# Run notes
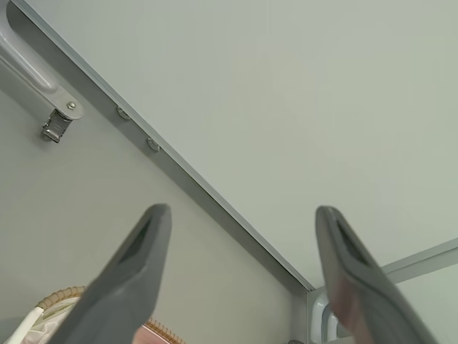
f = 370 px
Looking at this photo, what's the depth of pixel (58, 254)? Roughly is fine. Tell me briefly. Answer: The distance from the camera to pixel (58, 254) is 55 cm.
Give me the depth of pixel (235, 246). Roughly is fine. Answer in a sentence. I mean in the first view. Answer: Seen from the camera, pixel (235, 246) lies at a depth of 90 cm.
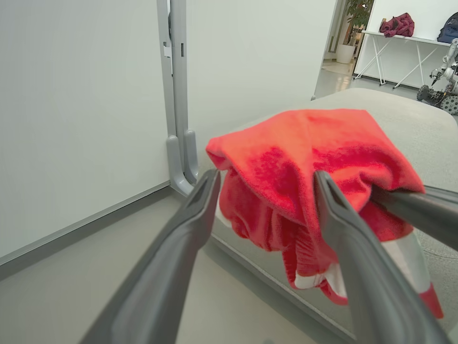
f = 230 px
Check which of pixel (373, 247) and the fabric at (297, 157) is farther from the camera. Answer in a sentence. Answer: Of pixel (373, 247) and the fabric at (297, 157), the more remote from the camera is the fabric at (297, 157).
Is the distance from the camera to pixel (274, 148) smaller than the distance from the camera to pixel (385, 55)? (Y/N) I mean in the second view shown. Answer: Y
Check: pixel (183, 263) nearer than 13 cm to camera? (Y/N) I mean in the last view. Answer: Y
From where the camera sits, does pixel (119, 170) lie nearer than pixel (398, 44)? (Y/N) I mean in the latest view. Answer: Y
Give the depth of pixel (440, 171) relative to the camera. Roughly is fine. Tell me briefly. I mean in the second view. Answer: Pixel (440, 171) lies at roughly 42 cm from the camera.
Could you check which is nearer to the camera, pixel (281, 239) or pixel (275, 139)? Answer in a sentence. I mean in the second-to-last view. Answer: Out of pixel (281, 239) and pixel (275, 139), closest to the camera is pixel (275, 139).
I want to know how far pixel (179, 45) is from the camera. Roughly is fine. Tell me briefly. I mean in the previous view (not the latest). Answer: The depth of pixel (179, 45) is 64 cm.
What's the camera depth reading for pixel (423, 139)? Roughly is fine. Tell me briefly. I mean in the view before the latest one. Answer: The distance from the camera to pixel (423, 139) is 66 cm.
